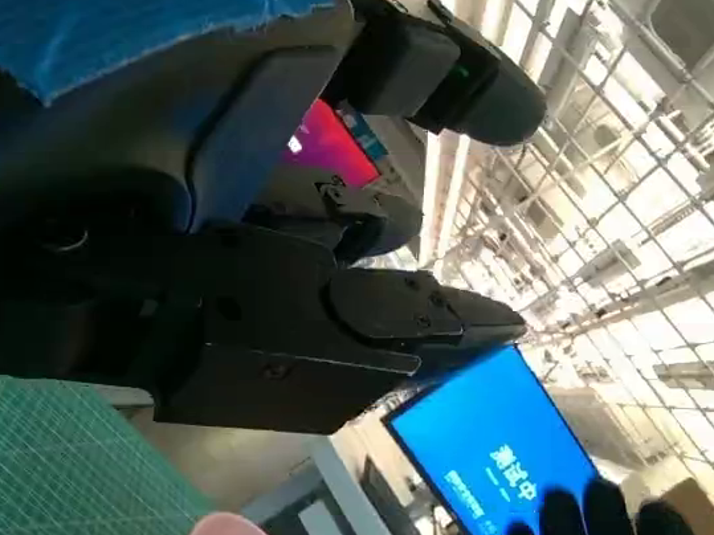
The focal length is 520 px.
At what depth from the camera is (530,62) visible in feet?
11.893

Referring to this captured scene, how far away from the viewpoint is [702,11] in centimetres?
241.9

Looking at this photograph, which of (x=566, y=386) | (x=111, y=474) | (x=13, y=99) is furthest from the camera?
(x=566, y=386)

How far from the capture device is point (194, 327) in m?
0.070

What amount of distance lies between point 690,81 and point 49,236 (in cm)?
324.3

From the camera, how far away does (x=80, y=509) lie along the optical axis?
0.331 m

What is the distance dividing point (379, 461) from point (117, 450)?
2.776ft

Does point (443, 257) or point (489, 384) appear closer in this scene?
point (489, 384)

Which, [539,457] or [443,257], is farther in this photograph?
[443,257]

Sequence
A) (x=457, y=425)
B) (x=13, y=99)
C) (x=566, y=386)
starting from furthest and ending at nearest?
1. (x=566, y=386)
2. (x=457, y=425)
3. (x=13, y=99)

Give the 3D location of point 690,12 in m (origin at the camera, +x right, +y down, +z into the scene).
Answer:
(1.542, -1.178, 2.463)

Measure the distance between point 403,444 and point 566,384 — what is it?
14.182 feet

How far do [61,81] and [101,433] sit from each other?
0.428 metres

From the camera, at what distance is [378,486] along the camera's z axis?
1049mm

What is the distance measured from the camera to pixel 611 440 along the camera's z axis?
4.715 meters

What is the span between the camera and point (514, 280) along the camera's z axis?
4911 mm

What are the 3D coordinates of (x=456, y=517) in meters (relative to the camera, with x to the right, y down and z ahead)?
(0.206, 0.519, 1.066)

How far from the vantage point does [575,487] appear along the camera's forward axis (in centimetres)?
108.7

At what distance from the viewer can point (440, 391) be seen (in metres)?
1.057

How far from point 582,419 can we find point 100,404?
5106 mm

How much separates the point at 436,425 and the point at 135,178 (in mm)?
1067

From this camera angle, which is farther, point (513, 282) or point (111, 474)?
point (513, 282)

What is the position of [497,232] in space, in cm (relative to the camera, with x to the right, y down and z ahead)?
(128.6, -32.0, 481.9)
